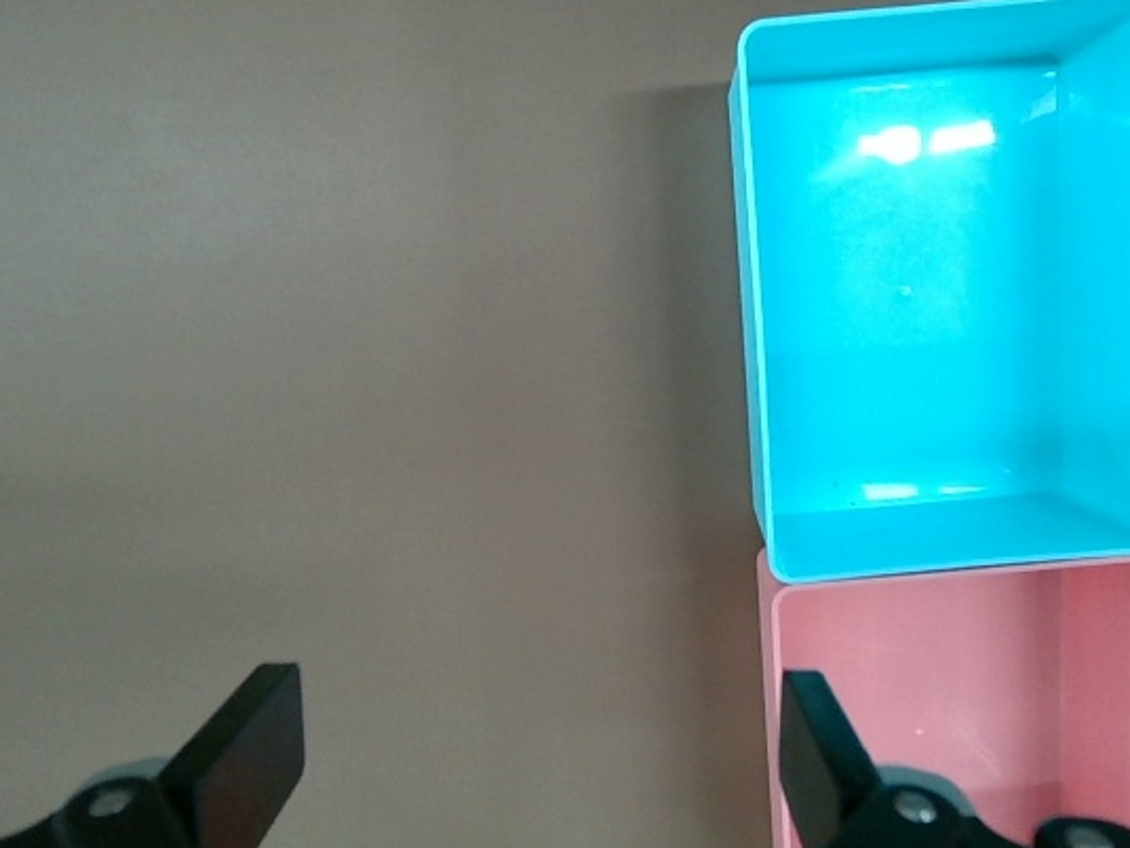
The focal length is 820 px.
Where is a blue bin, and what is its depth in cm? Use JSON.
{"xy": [956, 171], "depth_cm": 54.8}
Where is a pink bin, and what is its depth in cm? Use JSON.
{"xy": [1015, 682], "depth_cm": 59.0}
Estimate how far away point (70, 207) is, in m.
0.551
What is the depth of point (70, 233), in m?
0.553
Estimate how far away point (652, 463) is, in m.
0.574
